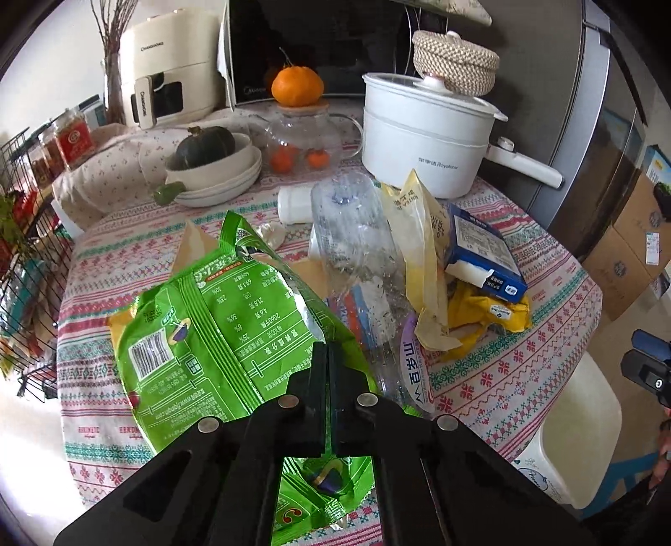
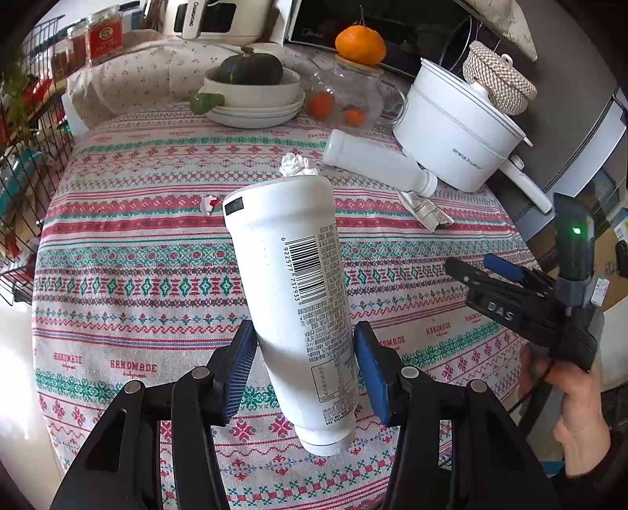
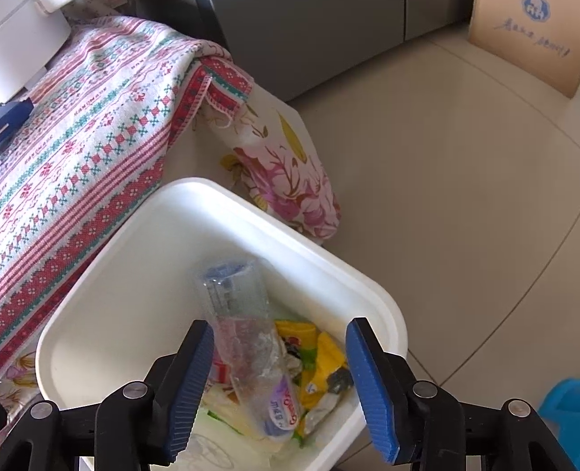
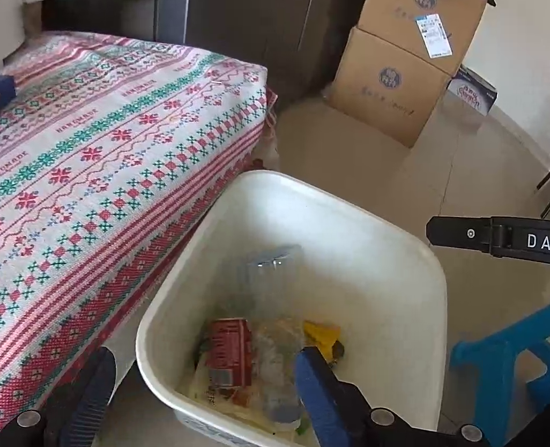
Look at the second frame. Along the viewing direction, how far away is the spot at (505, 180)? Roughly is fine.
19 inches.

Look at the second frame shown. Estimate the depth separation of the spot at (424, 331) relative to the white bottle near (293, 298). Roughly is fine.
5 inches.

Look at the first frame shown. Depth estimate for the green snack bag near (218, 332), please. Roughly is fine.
5 inches.

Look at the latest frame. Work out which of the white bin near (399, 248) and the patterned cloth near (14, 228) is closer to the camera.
The patterned cloth.

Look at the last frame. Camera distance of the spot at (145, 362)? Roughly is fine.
7 inches.

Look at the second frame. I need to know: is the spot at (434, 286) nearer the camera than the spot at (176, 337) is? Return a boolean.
False

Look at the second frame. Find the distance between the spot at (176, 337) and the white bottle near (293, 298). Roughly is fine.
5 inches.

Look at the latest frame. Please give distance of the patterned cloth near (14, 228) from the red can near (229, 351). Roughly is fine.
11 inches.

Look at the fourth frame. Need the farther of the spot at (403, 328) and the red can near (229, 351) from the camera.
The red can near (229, 351).

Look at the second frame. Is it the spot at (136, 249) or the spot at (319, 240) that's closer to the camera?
The spot at (319, 240).

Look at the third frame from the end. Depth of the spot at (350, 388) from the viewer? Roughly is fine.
4 inches.

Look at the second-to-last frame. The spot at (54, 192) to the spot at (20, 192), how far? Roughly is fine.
3 inches.

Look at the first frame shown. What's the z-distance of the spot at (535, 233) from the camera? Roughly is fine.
14 inches.

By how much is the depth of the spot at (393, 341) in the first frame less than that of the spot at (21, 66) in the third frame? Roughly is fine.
6 inches.

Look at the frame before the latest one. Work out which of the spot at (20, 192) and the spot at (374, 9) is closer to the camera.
The spot at (20, 192).

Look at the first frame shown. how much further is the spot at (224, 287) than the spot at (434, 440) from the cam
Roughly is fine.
4 inches.

